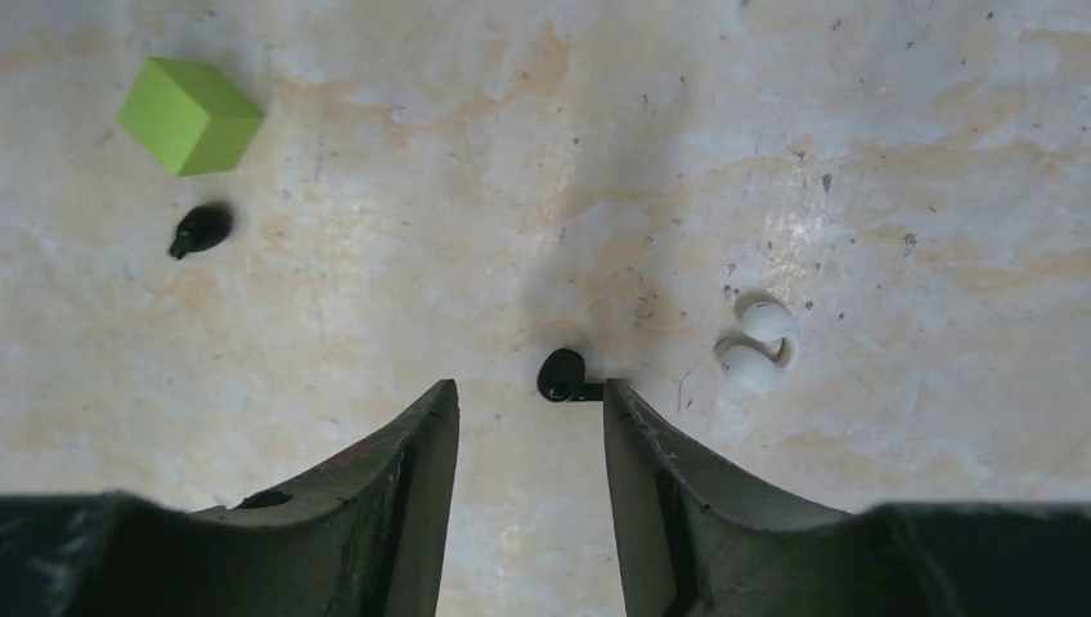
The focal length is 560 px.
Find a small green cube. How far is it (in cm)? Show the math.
Pixel: (187, 115)
Endpoints: (153, 155), (224, 76)
Size in pixels = sqrt((224 - 153)^2 + (155 - 76)^2) = 106 px
True size: about 3.4 cm
Distance = focal length * true size / size in pixels = 560 * 3.4 / 106 = 18.0 cm
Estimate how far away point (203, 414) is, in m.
0.235
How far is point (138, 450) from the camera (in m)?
0.250
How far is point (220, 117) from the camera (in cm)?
16.9
